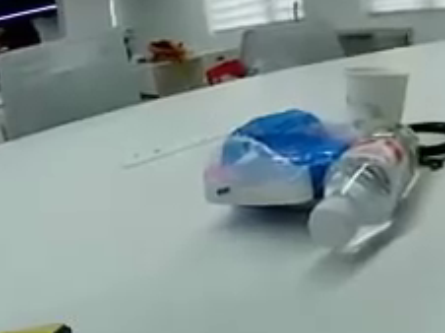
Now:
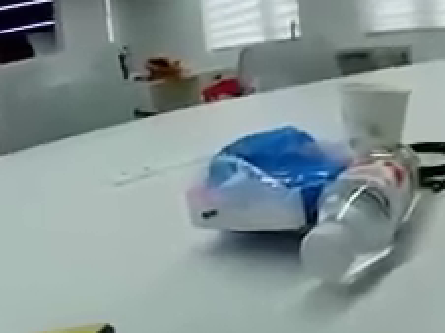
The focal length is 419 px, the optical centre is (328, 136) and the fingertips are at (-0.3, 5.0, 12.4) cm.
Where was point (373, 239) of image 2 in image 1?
[374, 213]
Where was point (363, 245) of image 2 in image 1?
[365, 219]
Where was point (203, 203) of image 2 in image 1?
[218, 181]
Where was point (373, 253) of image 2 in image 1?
[374, 226]
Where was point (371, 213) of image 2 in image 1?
[372, 190]
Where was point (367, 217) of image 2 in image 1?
[369, 193]
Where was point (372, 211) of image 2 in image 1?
[373, 187]
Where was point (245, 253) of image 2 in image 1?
[256, 227]
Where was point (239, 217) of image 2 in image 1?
[251, 193]
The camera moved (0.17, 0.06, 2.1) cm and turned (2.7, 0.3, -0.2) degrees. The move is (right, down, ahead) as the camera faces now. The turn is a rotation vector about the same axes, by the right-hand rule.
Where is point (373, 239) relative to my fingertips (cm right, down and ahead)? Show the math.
Same point in image 1: (374, 213)
Lens distortion: small
Corrected for the turn = (374, 213) rotated by (-2.7, -0.3, 0.2) degrees = (372, 234)
Disparity in y = 234 - 239 = -5 px, too small to triangulate
Estimated depth: about 27.5 cm
Right of the camera = (x - centre x) * depth / focal length = (373 - 328) * 27.5 / 419 = 3.0 cm
Down from the camera = (y - centre y) * depth / focal length = (239 - 136) * 27.5 / 419 = 6.8 cm
From the fingertips = (right, down, depth) - fingertips = (3.0, 6.8, 27.5) - (-0.3, 5.0, 12.4) = (3.3, 1.8, 15.1) cm
Would the fingertips close on that exact spot? no
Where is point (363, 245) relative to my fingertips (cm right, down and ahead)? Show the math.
Same point in image 1: (365, 219)
Lens distortion: small
Corrected for the turn = (365, 219) rotated by (-2.7, -0.3, 0.2) degrees = (363, 240)
Disparity in y = 240 - 245 = -5 px, too small to triangulate
Estimated depth: about 26.8 cm
Right of the camera = (x - centre x) * depth / focal length = (363 - 328) * 26.8 / 419 = 2.2 cm
Down from the camera = (y - centre y) * depth / focal length = (245 - 136) * 26.8 / 419 = 7.0 cm
From the fingertips = (right, down, depth) - fingertips = (2.2, 7.0, 26.8) - (-0.3, 5.0, 12.4) = (2.5, 2.0, 14.4) cm
Would the fingertips close on that exact spot? no
